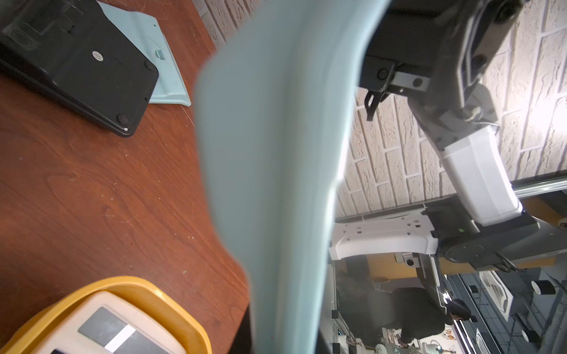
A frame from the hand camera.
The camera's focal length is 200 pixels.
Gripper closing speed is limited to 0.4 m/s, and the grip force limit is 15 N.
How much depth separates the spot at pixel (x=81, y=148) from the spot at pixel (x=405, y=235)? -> approx. 19.2 centimeters
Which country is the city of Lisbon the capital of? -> Portugal.
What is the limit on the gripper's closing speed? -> The gripper's closing speed is limited to 0.4 m/s.
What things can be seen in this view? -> A blurry pale blue object up close, a black device lying on a pale blue one, a yellow container with a pale device in it, a brown wooden table, robot arm parts and a white brick-patterned wall.
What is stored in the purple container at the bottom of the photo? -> The container is yellow, not purple; it holds a pale device with a grey screen.
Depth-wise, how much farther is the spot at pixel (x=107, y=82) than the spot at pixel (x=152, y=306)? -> approx. 3.0 centimeters
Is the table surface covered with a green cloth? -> No, it's bare brown wood.
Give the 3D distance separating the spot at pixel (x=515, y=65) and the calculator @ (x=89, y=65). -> approx. 78.1 centimeters
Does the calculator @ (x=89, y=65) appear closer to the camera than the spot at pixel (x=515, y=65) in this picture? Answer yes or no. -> yes
